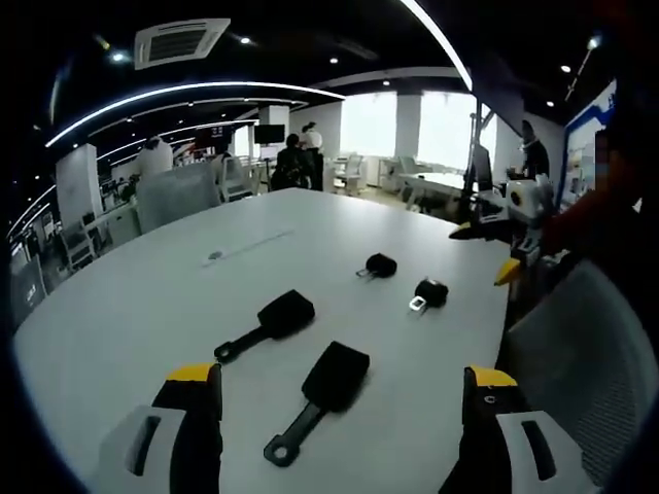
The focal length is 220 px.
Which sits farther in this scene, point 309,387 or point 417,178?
point 417,178

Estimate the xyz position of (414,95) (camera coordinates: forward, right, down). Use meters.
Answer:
(3.390, 1.575, -3.530)

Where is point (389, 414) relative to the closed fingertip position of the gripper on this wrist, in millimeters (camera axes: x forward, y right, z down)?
(74, 50, 104)

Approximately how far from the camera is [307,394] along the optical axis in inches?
7.69

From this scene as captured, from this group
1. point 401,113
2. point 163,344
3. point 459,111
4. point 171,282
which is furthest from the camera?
point 401,113

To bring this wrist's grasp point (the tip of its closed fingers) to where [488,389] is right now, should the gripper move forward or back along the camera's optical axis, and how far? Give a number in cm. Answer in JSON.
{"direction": "back", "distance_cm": 5.1}

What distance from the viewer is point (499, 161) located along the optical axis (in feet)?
9.316

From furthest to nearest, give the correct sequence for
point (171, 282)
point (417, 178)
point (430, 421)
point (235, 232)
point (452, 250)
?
point (417, 178) → point (235, 232) → point (452, 250) → point (171, 282) → point (430, 421)

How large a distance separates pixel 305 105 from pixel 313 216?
6.272m

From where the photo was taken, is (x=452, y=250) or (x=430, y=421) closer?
(x=430, y=421)

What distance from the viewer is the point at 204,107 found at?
12.508 feet

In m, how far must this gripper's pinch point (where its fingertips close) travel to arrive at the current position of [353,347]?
0.169

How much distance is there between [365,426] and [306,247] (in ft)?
1.383

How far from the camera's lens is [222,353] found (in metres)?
0.246

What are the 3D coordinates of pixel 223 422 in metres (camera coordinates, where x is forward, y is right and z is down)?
(0.167, -0.127, 0.175)

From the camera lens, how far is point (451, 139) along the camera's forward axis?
132.75 inches

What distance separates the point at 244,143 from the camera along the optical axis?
509.9 cm

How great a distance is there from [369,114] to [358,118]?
0.297 meters

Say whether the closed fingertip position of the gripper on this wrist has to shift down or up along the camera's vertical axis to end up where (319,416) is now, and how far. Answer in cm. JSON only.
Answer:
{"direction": "down", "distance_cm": 10.2}

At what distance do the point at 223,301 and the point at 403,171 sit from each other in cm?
247.0

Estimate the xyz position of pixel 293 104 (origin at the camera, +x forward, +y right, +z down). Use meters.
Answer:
(5.069, -1.333, -4.647)

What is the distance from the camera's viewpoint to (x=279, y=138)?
3.380 meters

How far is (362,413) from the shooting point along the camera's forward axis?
0.193 metres

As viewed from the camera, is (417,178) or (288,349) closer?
(288,349)

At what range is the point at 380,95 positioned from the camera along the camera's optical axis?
3.808 meters

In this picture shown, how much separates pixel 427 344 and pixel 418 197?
2241 millimetres

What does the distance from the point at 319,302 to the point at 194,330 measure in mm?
218
